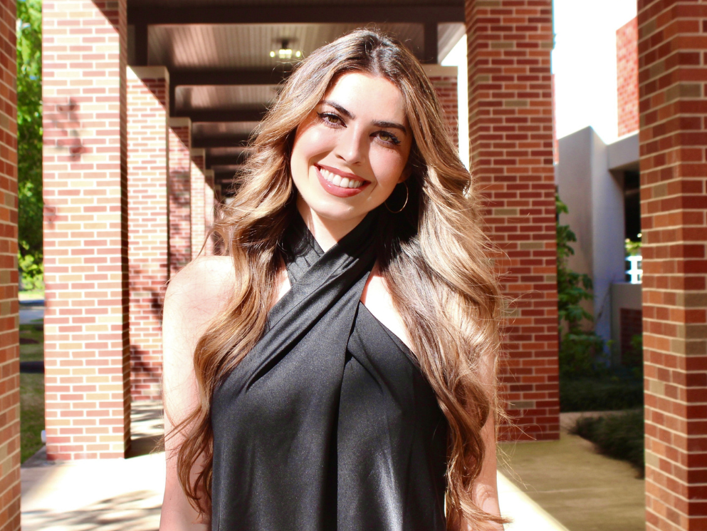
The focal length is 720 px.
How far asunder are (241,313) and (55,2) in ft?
19.4

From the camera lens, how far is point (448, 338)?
169 centimetres

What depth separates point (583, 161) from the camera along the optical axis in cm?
1229

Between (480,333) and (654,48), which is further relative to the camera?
(654,48)

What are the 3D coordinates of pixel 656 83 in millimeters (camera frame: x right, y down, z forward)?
(1464, -879, 3501)

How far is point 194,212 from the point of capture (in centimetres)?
1567

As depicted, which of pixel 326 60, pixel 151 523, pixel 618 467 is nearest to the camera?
pixel 326 60

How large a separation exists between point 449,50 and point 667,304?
9927 mm

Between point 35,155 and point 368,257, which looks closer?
point 368,257

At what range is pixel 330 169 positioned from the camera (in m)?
1.61

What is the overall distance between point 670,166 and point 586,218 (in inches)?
356

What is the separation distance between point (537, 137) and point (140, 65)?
5048 mm

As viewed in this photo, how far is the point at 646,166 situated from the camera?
11.9 ft

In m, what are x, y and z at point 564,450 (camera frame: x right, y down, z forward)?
(1.95, 1.71, 6.71)

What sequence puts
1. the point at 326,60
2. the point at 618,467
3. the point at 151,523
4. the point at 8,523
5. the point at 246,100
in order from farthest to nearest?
the point at 246,100, the point at 618,467, the point at 151,523, the point at 8,523, the point at 326,60

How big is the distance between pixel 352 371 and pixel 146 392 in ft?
26.6

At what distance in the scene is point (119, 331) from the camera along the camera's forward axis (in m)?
6.38

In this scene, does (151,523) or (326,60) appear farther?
(151,523)

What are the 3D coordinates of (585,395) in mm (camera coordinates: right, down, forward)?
(2807, 1568, 8752)

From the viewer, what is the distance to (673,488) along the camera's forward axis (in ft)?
11.1

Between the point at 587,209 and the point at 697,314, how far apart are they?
9226 mm

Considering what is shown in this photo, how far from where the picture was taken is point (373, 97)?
64.0 inches

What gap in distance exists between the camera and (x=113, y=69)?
253 inches
